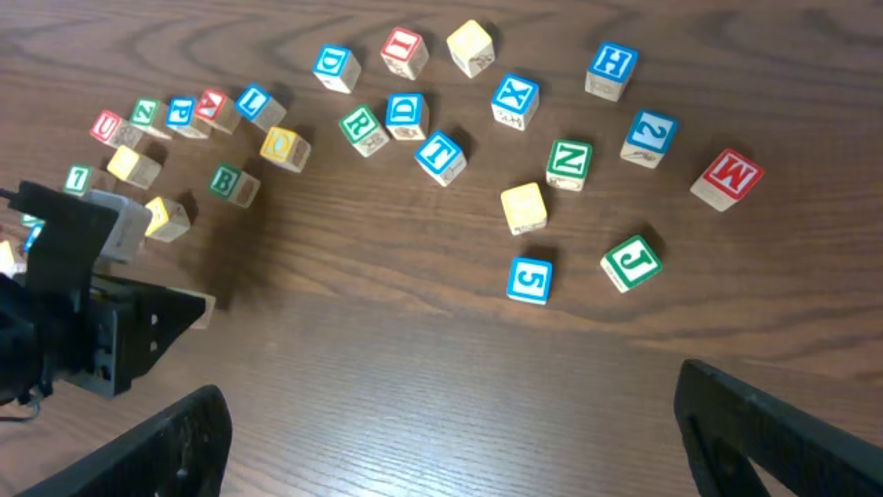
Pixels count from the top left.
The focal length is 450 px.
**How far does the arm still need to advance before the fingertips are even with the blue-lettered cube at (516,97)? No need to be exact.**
32 centimetres.

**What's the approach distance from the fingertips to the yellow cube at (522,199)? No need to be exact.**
26 centimetres.

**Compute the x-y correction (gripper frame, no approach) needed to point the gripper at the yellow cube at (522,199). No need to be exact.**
6 centimetres right and 4 centimetres down.

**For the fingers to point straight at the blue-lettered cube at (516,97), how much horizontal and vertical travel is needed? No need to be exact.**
6 centimetres right and 3 centimetres up.

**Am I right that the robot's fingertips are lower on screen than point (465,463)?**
No.

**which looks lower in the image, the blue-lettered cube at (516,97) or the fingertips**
The fingertips.

